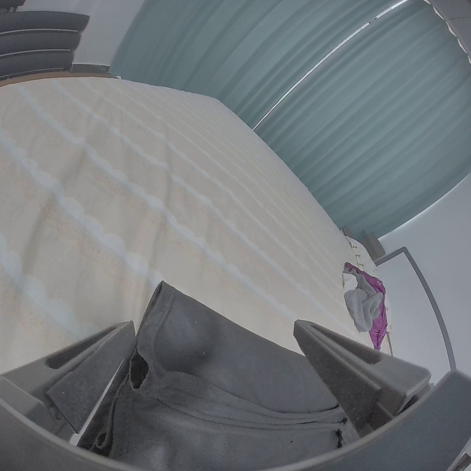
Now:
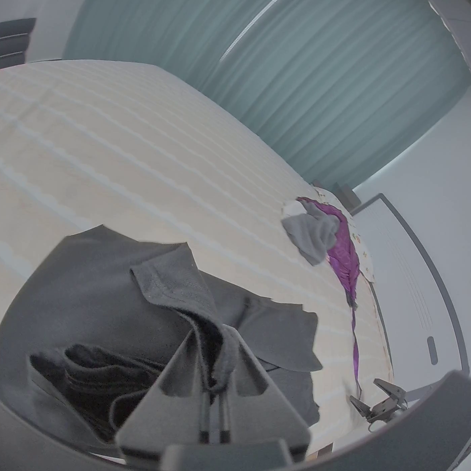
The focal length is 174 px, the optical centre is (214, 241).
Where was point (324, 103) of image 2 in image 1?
[366, 157]
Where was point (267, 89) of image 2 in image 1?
[317, 138]
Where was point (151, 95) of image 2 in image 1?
[244, 154]
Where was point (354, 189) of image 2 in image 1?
[380, 238]
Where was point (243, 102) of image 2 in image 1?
[292, 147]
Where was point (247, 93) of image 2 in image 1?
[298, 139]
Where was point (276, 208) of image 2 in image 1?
[340, 284]
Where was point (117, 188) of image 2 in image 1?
[284, 309]
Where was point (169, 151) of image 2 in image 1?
[289, 247]
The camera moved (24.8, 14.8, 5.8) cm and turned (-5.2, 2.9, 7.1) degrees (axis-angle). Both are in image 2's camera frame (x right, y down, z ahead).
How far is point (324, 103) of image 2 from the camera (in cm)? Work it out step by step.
Same point in image 1: (366, 157)
Lens distortion: too large to triangulate
Depth ≈ 100.8 cm
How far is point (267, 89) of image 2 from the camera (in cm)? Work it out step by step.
Same point in image 1: (317, 138)
Lens distortion: too large to triangulate
Depth ≈ 105.5 cm
